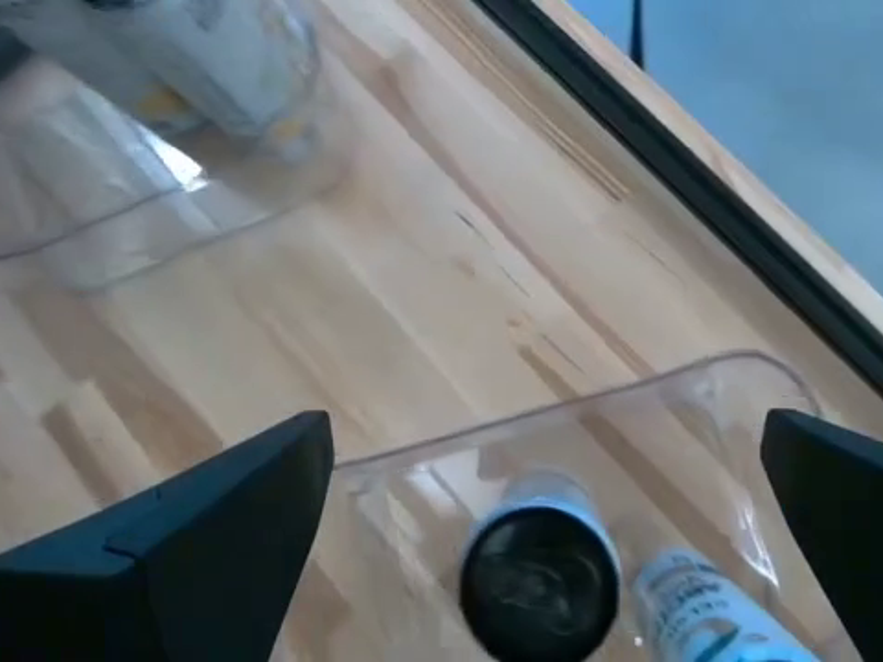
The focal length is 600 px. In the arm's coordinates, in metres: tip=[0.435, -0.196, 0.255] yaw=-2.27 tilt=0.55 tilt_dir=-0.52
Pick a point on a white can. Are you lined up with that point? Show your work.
White can: pixel (705, 624)
Going straight down, the gripper lands at: (562, 438)
Error right in the image ≈ 0.054 m
Error up in the image ≈ -0.071 m
Image right, in the arm's axes = (cos(yaw), sin(yaw)) = (cos(-2.27), sin(-2.27)) = (-0.644, -0.765)
Image up, in the arm's axes = (-sin(yaw), cos(yaw)) = (0.765, -0.644)
Move = error right × image right + error up × image up = 0.054 × (-0.644, -0.765) + (-0.071) × (0.765, -0.644) = (-0.089, 0.004) m
Goal = tip + move = (0.435, -0.196) + (-0.089, 0.004) = (0.346, -0.192) m
Length of the move = √((-0.089)² + 0.004²) = 0.089 m
Lined up (within 0.02 m)? 0.089 ≥ 0.02, so no
